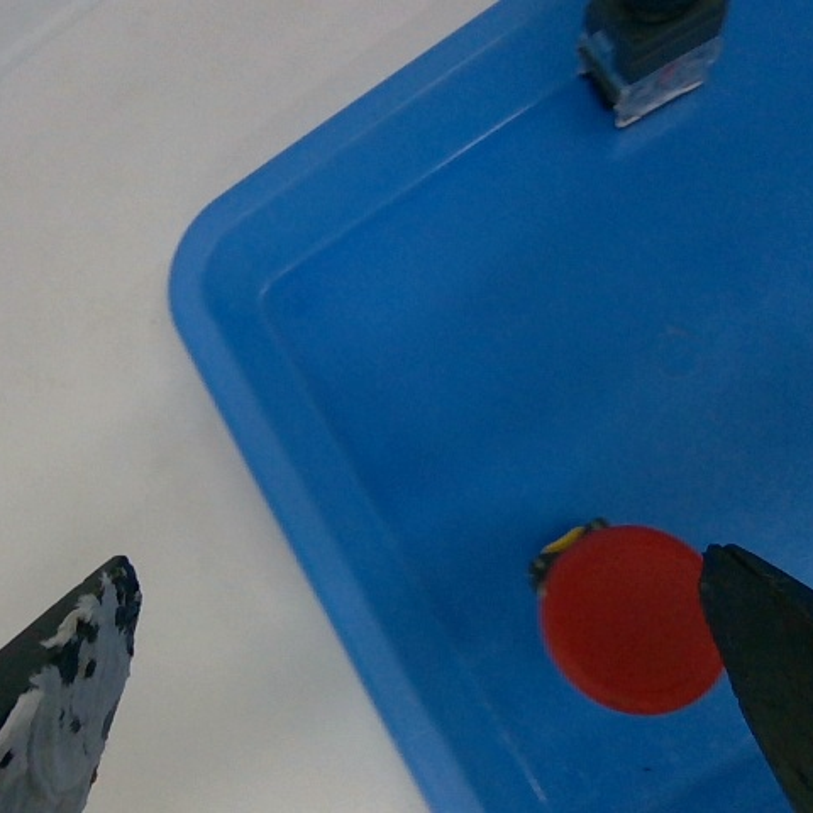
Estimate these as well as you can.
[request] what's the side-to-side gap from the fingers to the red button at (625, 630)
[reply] right: 4.6 centimeters
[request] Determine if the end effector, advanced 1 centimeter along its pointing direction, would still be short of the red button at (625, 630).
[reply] yes
